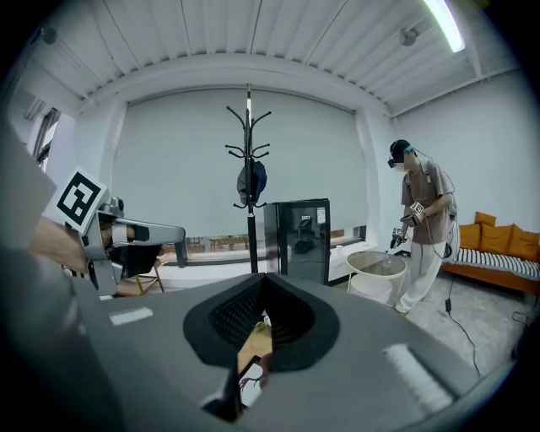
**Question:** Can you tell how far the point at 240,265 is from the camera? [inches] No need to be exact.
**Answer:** 50 in

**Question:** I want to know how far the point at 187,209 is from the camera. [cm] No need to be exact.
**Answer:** 115 cm

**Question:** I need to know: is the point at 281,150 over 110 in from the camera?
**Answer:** no

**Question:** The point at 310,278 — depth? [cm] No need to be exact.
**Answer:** 79 cm

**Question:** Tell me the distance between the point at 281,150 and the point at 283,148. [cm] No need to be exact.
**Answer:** 5 cm

